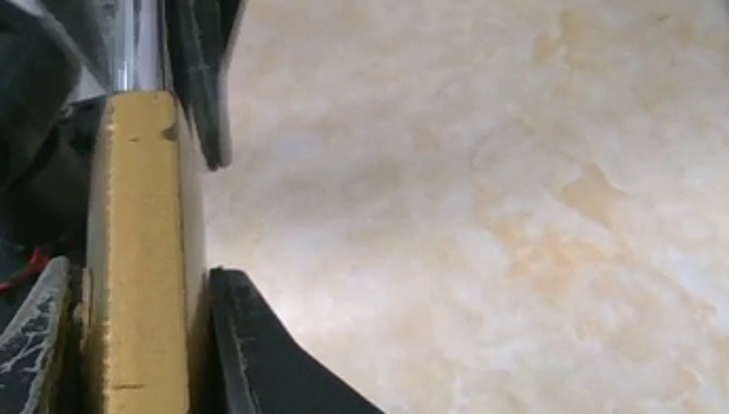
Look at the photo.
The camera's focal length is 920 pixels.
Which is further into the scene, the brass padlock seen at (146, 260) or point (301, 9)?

point (301, 9)

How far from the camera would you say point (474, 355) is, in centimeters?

44.1 cm

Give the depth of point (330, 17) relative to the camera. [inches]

24.3 in

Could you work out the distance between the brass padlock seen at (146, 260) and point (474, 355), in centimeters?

35.1 cm

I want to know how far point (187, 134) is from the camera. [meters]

0.121 m

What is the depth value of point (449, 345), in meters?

0.447 m

